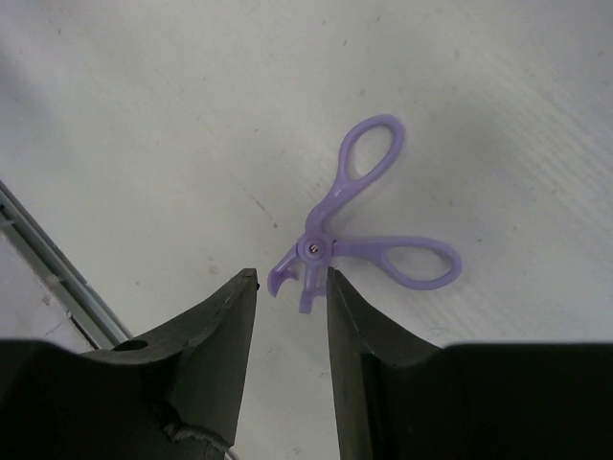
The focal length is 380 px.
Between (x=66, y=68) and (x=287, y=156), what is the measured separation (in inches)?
6.44

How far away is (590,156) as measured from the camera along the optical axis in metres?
0.149

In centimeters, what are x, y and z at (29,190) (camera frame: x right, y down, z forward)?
(-21.2, -3.5, 28.3)

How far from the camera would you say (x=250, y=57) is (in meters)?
0.191

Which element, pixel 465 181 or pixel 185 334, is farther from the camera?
pixel 465 181

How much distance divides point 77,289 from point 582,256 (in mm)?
333

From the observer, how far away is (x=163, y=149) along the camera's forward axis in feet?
0.742

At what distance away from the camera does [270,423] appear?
252 millimetres

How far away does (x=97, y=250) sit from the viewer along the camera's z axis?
27.2cm

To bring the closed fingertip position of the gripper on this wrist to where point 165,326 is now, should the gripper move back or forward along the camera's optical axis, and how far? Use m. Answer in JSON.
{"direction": "back", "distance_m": 0.061}

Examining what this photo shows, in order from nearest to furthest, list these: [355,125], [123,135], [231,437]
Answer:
1. [231,437]
2. [355,125]
3. [123,135]

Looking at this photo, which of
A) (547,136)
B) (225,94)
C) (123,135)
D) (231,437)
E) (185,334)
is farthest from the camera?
(123,135)

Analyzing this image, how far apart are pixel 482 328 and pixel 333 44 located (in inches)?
6.04

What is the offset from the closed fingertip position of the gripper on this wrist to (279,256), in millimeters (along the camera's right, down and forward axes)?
(-10, -5, 66)

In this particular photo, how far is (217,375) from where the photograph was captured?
0.088m

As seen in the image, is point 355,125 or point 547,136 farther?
point 355,125

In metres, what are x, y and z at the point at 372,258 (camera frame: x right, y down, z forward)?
(0.033, 0.011, 0.191)

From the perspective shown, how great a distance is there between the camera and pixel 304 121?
189 millimetres

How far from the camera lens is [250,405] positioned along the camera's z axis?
0.255m

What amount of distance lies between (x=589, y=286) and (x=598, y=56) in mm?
93

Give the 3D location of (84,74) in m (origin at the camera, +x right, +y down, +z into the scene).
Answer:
(-0.140, -0.102, 0.234)

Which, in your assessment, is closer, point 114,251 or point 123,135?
point 123,135

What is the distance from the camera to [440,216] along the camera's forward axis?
0.580ft

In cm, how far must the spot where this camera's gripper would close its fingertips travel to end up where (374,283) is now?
6.4

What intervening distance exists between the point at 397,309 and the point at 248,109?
131 mm

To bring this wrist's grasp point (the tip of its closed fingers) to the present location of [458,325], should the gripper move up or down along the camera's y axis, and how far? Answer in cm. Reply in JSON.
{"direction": "down", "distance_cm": 2.8}

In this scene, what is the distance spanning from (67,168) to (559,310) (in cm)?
30.9
